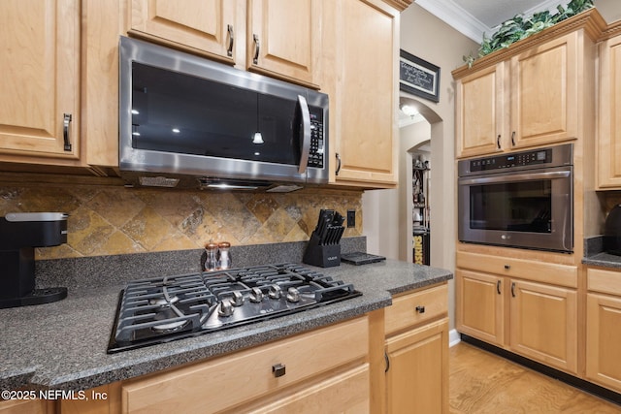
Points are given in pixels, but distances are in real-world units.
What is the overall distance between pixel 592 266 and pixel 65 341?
2.63 m

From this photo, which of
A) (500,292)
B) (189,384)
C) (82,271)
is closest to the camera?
(189,384)

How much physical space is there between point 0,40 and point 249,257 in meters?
1.13

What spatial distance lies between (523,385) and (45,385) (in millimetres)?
2634

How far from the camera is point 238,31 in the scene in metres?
1.13

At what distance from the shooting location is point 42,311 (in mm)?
881

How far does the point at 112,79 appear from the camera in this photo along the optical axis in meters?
0.92

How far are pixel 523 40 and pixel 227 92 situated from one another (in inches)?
90.0

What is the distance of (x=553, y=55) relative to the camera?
80.2 inches

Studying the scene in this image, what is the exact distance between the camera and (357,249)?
191cm

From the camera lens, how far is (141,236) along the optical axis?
1.25m

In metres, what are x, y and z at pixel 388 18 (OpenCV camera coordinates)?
(0.43, -1.03, 1.62)

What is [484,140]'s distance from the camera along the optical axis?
2404 mm

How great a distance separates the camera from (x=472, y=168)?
8.21ft

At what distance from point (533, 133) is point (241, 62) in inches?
84.1

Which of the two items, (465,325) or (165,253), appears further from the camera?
(465,325)

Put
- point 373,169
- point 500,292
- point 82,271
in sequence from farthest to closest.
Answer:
point 500,292 > point 373,169 > point 82,271

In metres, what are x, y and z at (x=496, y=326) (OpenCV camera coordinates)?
(1.47, 0.95, 2.33)

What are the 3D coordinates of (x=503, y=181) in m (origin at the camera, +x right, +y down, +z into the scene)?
(1.51, -0.20, 2.31)

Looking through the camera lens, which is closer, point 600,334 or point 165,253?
point 165,253

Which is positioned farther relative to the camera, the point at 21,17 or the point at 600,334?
the point at 600,334

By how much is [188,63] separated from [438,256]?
2390 millimetres

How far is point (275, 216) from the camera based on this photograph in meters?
1.60
